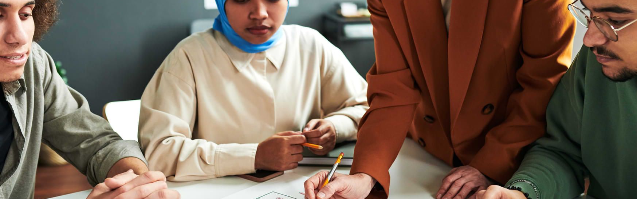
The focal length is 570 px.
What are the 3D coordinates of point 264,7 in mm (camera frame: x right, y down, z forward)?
(-151, -257, 1600)

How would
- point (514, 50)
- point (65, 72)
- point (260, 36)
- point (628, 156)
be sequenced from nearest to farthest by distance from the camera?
point (628, 156) → point (514, 50) → point (260, 36) → point (65, 72)

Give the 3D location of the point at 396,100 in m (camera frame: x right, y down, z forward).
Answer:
(0.18, 0.00, 1.35)

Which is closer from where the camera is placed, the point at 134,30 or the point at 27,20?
the point at 27,20

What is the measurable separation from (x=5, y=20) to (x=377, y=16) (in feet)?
2.69

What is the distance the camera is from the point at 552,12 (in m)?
1.21

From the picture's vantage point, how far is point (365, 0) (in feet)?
16.2

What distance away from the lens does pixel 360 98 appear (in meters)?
1.84

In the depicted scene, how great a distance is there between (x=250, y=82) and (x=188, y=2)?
3066 millimetres

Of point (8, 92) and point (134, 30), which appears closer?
point (8, 92)

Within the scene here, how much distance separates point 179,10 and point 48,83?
316cm

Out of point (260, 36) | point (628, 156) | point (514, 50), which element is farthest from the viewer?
point (260, 36)

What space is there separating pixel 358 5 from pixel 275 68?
10.9ft

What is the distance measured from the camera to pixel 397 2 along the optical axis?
4.35 ft

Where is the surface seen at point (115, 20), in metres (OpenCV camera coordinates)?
(-1.55, -0.60, 4.37)

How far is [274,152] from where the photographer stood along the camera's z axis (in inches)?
55.1

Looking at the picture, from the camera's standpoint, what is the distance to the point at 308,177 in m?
1.37

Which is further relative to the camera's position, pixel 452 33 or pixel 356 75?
pixel 356 75

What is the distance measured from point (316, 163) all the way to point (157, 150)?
0.40 meters

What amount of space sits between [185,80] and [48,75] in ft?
1.12

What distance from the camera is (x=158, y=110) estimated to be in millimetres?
1515

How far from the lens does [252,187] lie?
1277 mm

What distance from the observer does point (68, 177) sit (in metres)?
3.62
